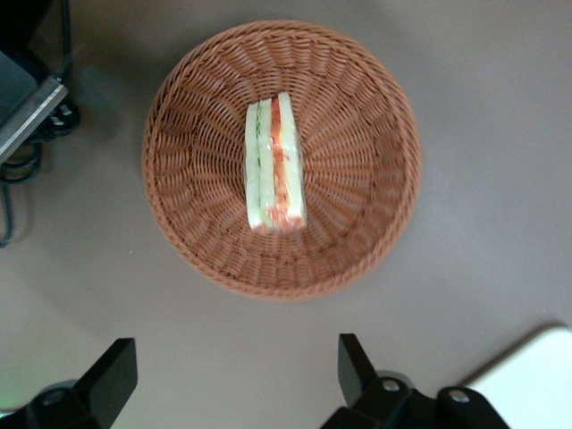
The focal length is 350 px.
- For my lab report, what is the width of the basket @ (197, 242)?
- ~29.1 cm
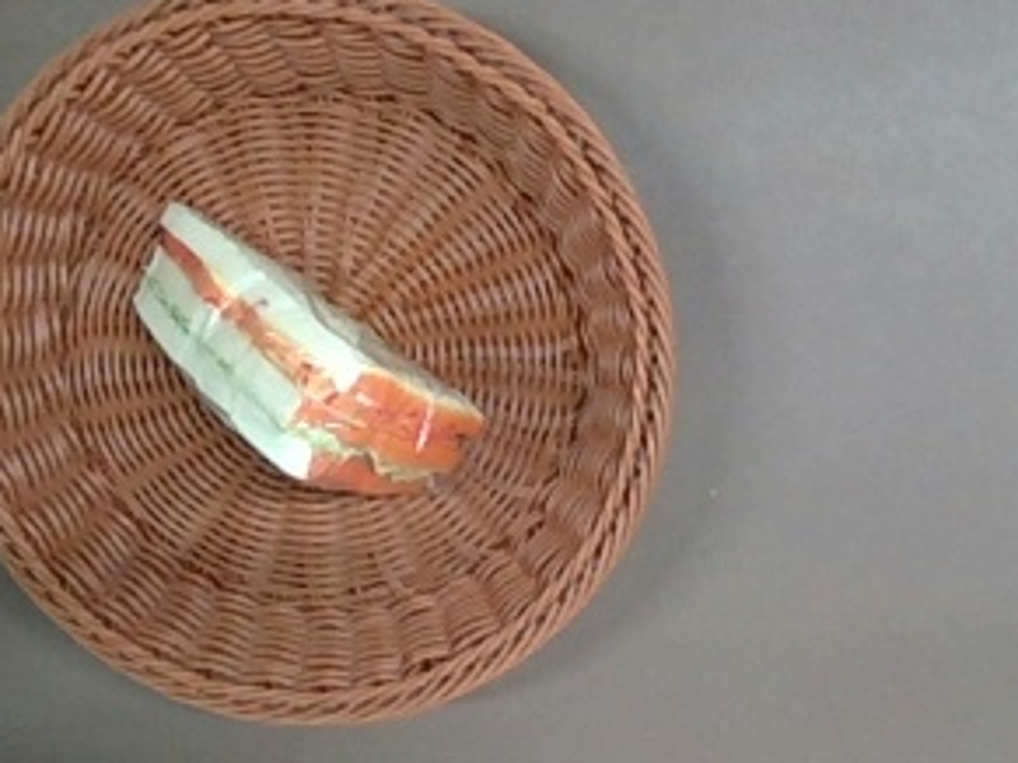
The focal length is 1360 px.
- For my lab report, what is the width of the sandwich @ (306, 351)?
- ~5.6 cm
